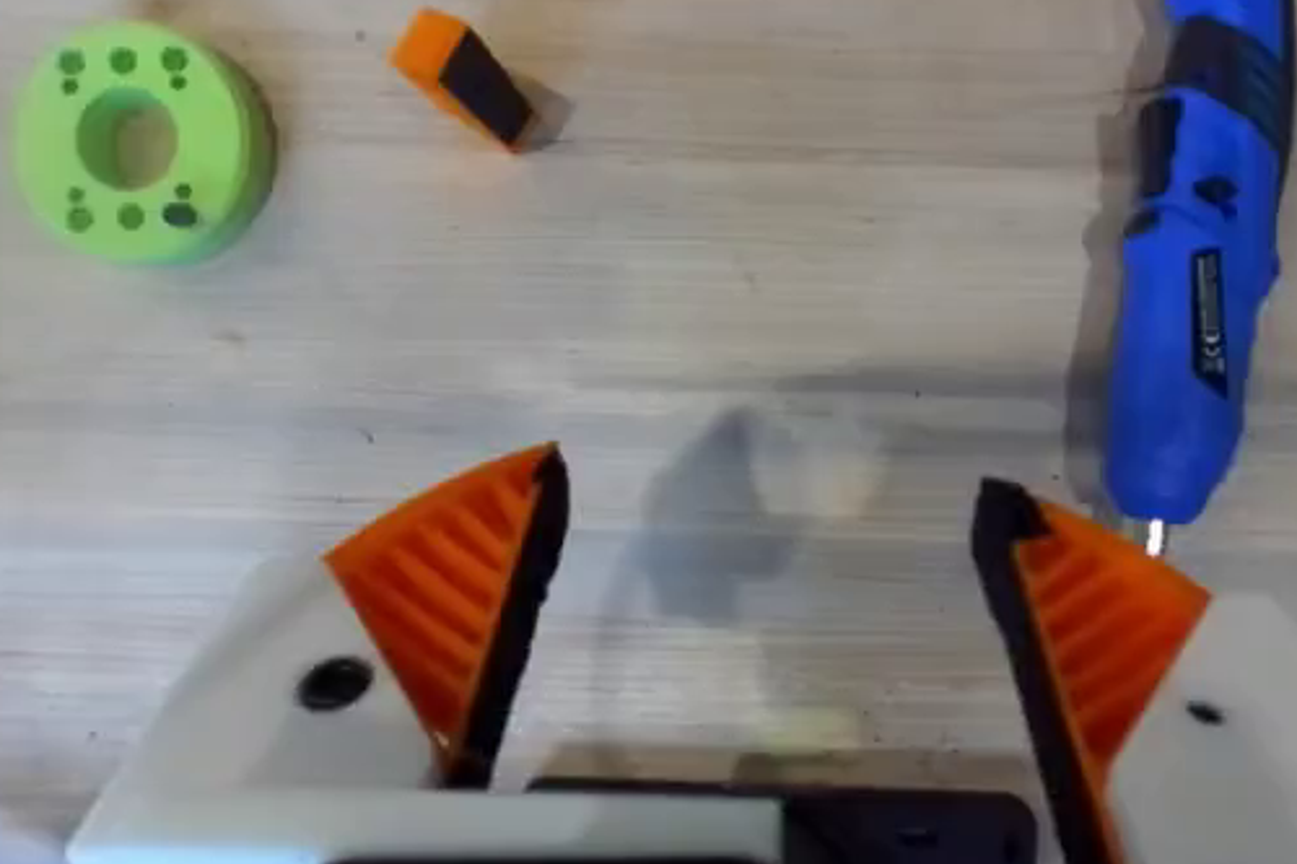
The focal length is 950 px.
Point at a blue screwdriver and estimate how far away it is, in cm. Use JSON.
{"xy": [1207, 245], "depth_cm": 32.4}
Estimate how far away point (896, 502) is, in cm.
36.9
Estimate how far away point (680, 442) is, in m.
0.369
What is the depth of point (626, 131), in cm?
36.6
